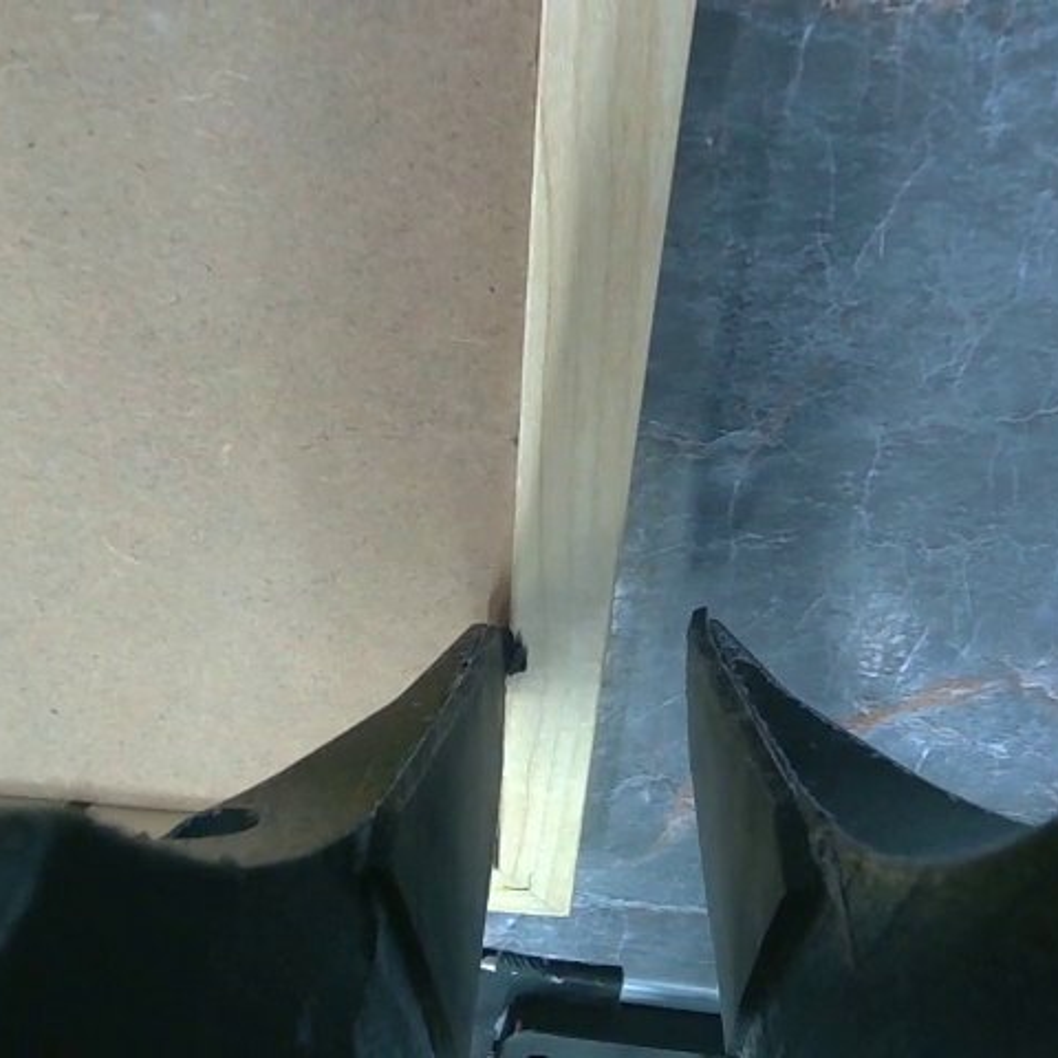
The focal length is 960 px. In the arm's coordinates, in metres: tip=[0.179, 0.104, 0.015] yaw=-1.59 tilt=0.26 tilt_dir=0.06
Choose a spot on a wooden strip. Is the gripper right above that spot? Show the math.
Wooden strip: at (613, 243)
Spot straight below the gripper: (596, 623)
Error right in the image: about 0.002 m
Error up in the image: about 0.060 m
Image right, in the arm's axes = (cos(yaw), sin(yaw)) = (cos(-1.59), sin(-1.59)) = (-0.019, -1.000)
Image up, in the arm's axes = (-sin(yaw), cos(yaw)) = (1.000, -0.019)
Move = error right * image right + error up * image up = 0.002 * (-0.019, -1.000) + 0.060 * (1.000, -0.019) = (0.060, -0.003) m
Target = tip + move = (0.179, 0.104) + (0.060, -0.003) = (0.239, 0.101) m
Distance to move = sqrt(0.060^2 + (-0.003)^2) = 0.060 m
Lined up (within 0.02 m)? 0.060 >= 0.02, so no
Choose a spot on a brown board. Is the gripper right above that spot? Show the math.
Brown board: at (100, 263)
Spot straight below the gripper: (596, 623)
Error right in the image: about -0.063 m
Error up in the image: about 0.058 m
Image right, in the arm's axes = (cos(yaw), sin(yaw)) = (cos(-1.59), sin(-1.59)) = (-0.019, -1.000)
Image up, in the arm's axes = (-sin(yaw), cos(yaw)) = (1.000, -0.019)
Move = error right * image right + error up * image up = -0.063 * (-0.019, -1.000) + 0.058 * (1.000, -0.019) = (0.059, 0.062) m
Target = tip + move = (0.179, 0.104) + (0.059, 0.062) = (0.238, 0.166) m
Distance to move = sqrt(0.059^2 + 0.062^2) = 0.086 m
Lined up (within 0.02 m)? 0.086 >= 0.02, so no
